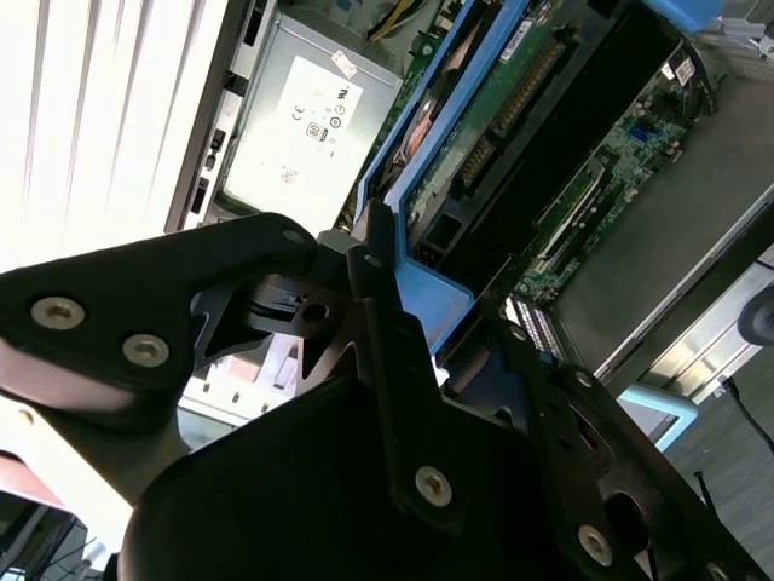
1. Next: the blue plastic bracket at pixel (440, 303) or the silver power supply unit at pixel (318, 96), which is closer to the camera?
the blue plastic bracket
